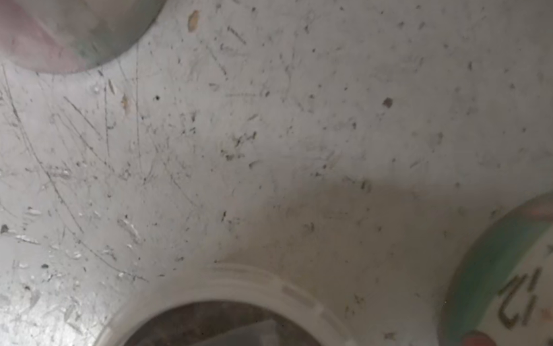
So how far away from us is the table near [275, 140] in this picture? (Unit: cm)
I'd say 16.4 centimeters.

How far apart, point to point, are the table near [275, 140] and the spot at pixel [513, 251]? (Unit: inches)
Straight line: 2.9 inches.

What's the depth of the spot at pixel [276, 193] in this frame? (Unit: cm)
The camera is 16.3 centimeters from the spot at pixel [276, 193].

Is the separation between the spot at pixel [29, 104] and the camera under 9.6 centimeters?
No.

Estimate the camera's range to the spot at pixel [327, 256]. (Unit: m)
The camera is 0.163 meters from the spot at pixel [327, 256].

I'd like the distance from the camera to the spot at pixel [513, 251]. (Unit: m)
Close to 0.144 meters.

